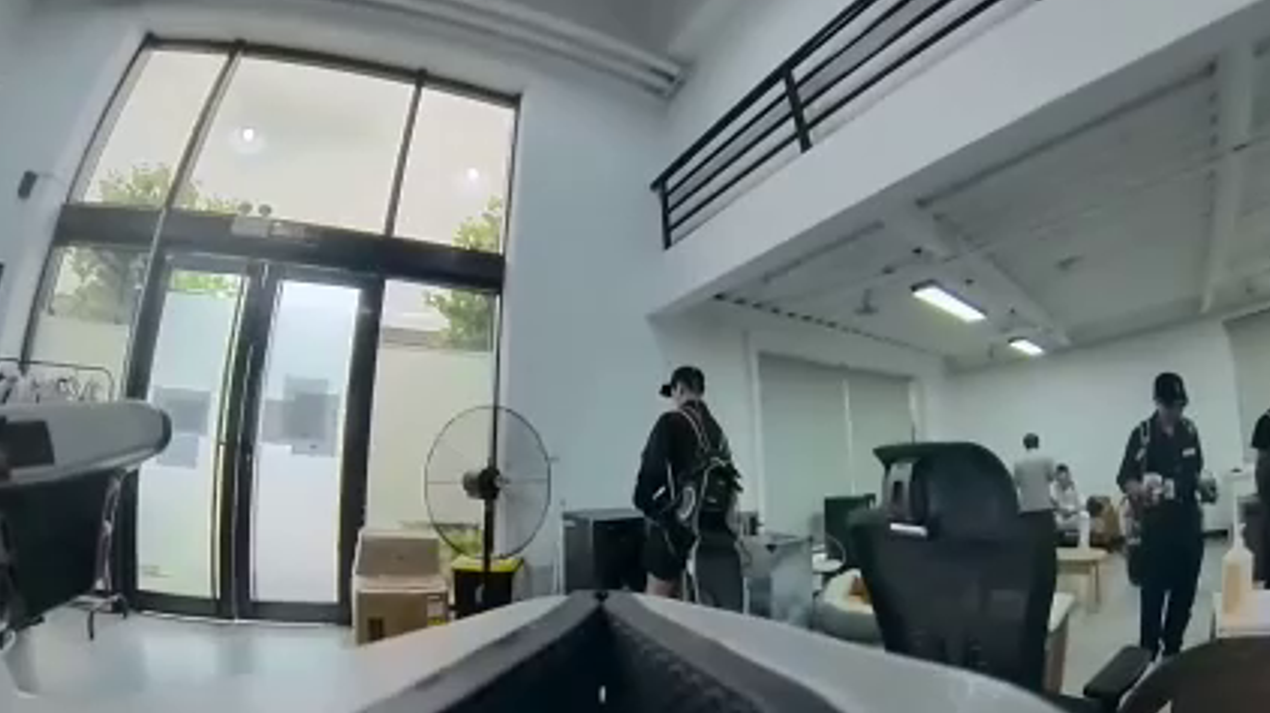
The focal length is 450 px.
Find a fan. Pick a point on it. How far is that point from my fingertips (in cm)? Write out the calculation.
Where the fingertips would meet: pixel (571, 580), depth ≈ 10.7 cm
Fan: pixel (486, 479), depth ≈ 220.5 cm
Forward = object depth - fingertip depth = 220.5 - 10.7 = 209.8 cm
Right of the fingertips ≈ -56.4 cm
Down from the fingertips ≈ 50.9 cm
Straight-line distance = √(forward² + right² + down²) = √(209.8² + (-56.4)² + 50.9²) = 223.1 cm
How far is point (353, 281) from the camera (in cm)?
300.8
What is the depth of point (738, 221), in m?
2.759
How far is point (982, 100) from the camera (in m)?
1.368
